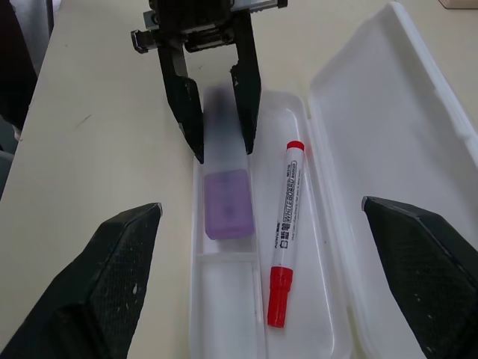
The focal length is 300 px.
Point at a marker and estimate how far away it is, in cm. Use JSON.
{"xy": [286, 243], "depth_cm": 18.2}
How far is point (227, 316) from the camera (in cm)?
16.8
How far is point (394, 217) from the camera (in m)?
0.08
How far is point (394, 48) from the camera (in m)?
0.17
